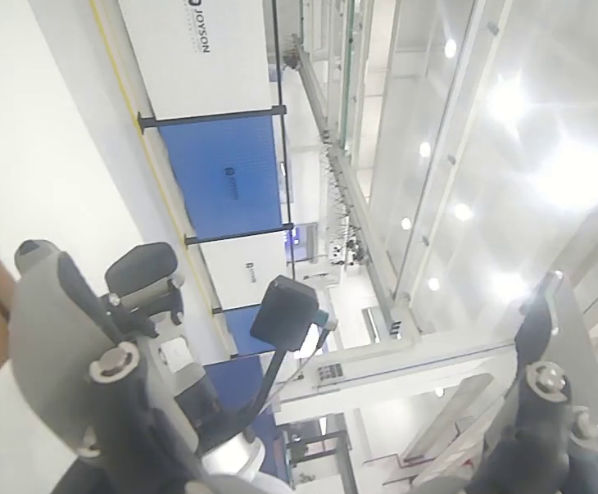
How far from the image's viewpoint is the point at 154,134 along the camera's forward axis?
3.525 metres

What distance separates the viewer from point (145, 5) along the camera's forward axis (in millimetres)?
2786

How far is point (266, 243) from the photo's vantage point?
459.5 centimetres

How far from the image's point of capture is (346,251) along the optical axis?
7.611 meters

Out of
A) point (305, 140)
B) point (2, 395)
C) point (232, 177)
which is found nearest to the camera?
point (2, 395)

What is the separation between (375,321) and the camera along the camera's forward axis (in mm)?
7302

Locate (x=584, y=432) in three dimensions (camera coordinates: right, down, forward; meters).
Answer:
(0.060, 0.039, 0.074)

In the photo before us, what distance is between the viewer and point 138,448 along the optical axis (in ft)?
0.239

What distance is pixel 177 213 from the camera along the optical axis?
413.4 cm

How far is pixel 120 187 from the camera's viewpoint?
2.808 metres

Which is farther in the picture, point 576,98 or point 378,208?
point 378,208

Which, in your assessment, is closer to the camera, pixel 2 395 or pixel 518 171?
pixel 2 395

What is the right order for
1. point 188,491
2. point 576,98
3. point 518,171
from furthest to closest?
point 518,171 > point 576,98 > point 188,491

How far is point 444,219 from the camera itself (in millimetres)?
6164

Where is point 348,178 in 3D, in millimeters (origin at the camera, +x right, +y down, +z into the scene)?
(904, -1249, 7124)

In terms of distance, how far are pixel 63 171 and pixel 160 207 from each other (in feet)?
11.294

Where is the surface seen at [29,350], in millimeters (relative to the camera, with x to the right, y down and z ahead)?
(-58, 22, 88)

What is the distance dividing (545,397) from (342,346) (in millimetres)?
7692

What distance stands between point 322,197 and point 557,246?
3.930 m

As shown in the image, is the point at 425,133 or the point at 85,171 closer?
the point at 85,171

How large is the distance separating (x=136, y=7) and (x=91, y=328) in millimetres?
3365

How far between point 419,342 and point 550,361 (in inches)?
267.60

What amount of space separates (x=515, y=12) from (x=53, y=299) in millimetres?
5515
